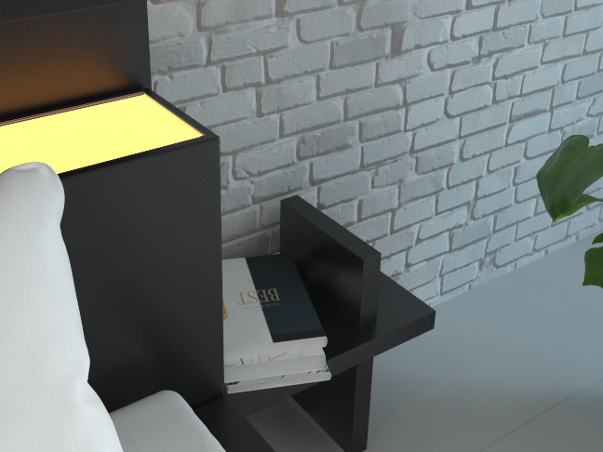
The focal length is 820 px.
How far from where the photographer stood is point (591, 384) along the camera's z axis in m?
1.86

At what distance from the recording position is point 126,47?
3.88 ft

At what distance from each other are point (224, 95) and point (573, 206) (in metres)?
0.71

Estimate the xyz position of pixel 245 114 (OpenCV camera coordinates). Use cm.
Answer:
(-10, -20, 147)

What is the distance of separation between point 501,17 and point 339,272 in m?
0.70

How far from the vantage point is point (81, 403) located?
2.68 feet

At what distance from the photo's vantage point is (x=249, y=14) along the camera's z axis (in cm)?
138

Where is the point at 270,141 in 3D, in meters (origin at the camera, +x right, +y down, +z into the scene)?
(-0.06, -0.16, 1.53)

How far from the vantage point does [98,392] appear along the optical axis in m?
1.15

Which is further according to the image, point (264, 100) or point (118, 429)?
point (264, 100)

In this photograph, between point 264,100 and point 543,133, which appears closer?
point 264,100

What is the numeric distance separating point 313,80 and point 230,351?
53cm

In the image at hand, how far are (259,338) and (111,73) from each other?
48 cm

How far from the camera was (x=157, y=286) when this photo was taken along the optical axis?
1.13 meters

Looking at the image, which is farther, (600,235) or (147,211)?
(600,235)

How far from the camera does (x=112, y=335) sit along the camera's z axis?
1118mm

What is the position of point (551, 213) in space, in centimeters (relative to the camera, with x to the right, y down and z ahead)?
(41, -2, 138)

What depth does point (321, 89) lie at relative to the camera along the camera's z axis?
61.1 inches

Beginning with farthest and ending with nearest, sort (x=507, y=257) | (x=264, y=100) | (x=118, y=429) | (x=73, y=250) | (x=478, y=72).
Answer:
(x=507, y=257), (x=478, y=72), (x=264, y=100), (x=118, y=429), (x=73, y=250)

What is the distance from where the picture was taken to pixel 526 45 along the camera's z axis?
1861 millimetres

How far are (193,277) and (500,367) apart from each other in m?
0.97

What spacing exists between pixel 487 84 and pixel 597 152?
0.55 m

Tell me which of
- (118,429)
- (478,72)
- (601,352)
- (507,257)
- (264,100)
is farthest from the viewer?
(507,257)
